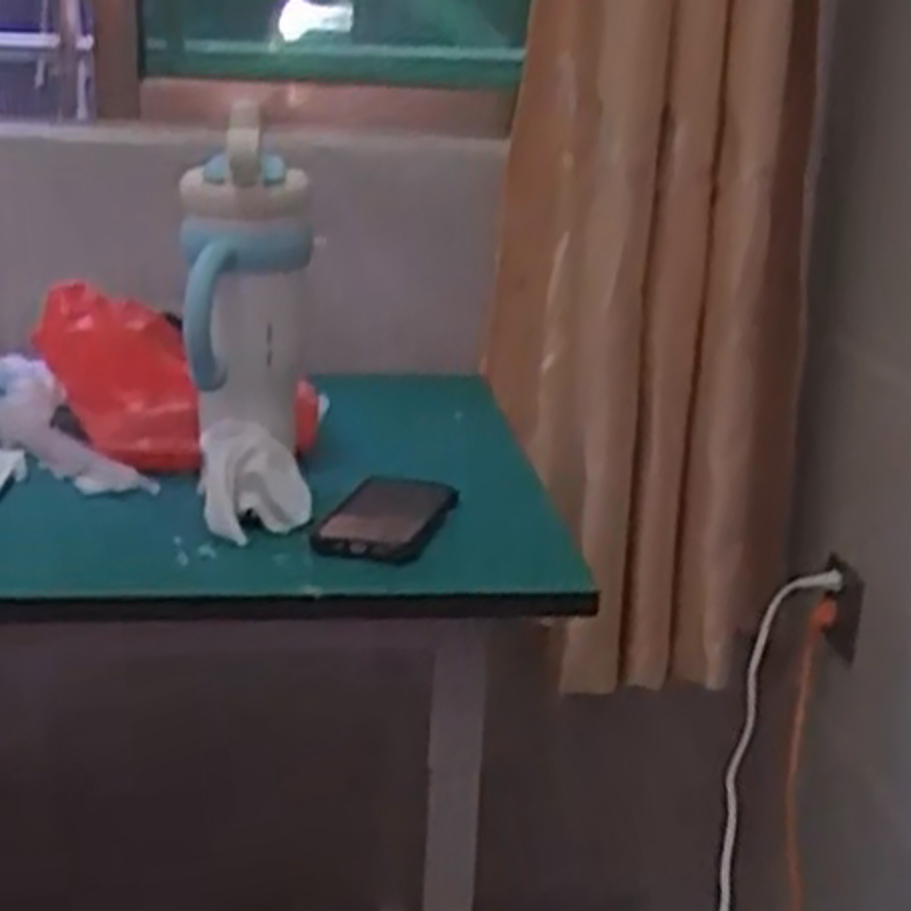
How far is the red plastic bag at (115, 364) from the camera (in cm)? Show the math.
Endpoints: (72, 280), (181, 472)
Real size: about 18.8 cm
Apparent size = sqrt((181 - 72)^2 + (472 - 280)^2) = 221 px
Focal length: about 1430 px
Depth = focal length * real size / apparent size = 1430 * 18.8 / 221 = 121.6 cm
